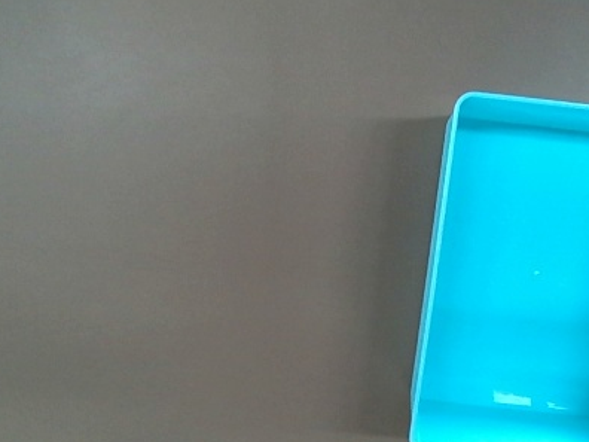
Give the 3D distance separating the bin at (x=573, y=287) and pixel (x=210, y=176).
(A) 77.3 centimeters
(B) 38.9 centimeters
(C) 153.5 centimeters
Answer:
(B) 38.9 centimeters
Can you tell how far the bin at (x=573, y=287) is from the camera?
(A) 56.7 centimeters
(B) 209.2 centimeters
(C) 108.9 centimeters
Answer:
(A) 56.7 centimeters
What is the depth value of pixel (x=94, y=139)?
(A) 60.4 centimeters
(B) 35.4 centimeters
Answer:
(A) 60.4 centimeters
